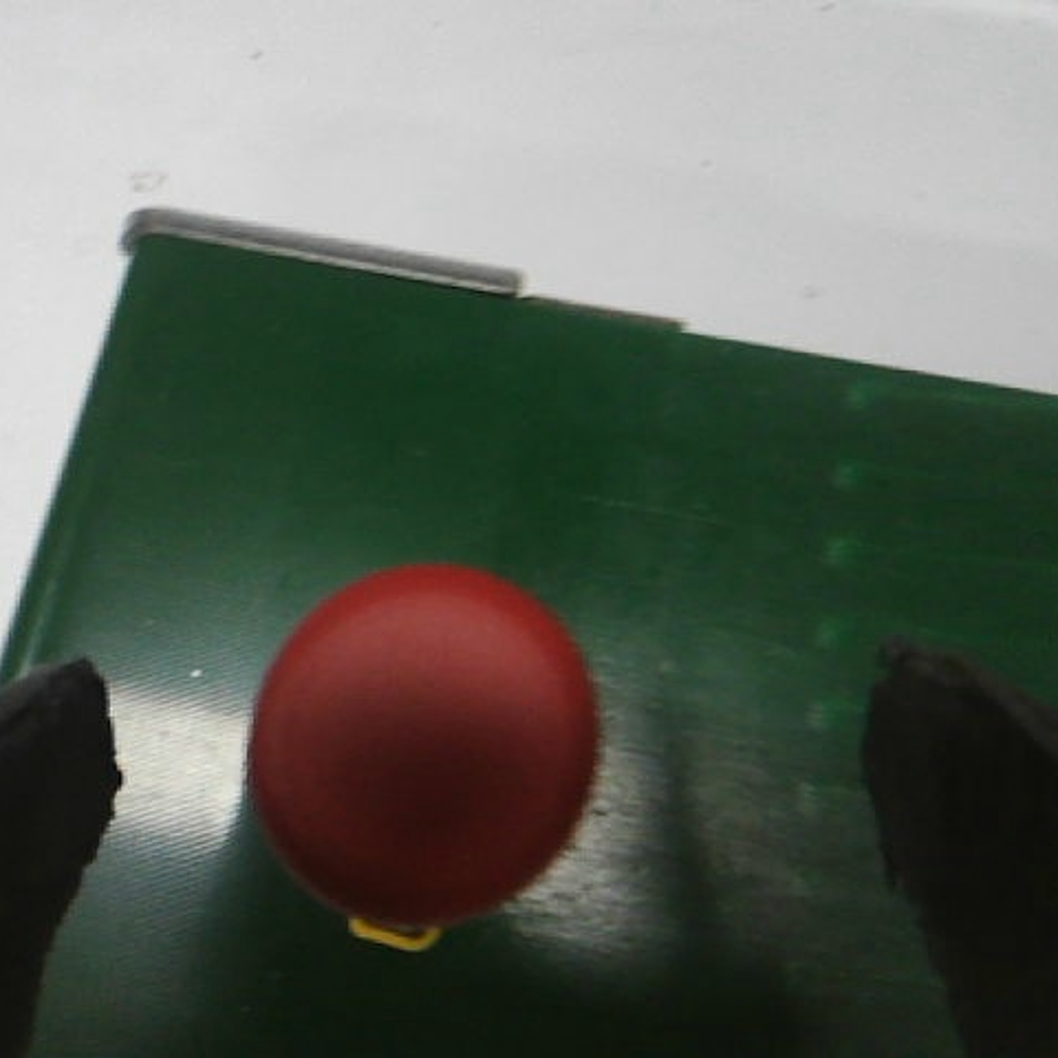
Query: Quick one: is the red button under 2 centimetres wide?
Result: No
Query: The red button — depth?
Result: Its depth is about 12.7 centimetres.
